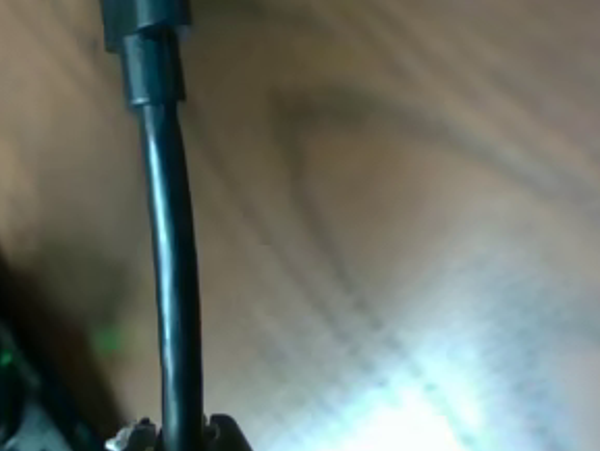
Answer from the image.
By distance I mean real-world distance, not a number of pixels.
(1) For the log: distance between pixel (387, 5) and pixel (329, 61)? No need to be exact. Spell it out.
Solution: Three centimetres.
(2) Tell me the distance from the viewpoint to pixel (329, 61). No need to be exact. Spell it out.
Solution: Twenty-six centimetres.
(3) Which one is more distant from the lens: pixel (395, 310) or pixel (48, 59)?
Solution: Pixel (48, 59).
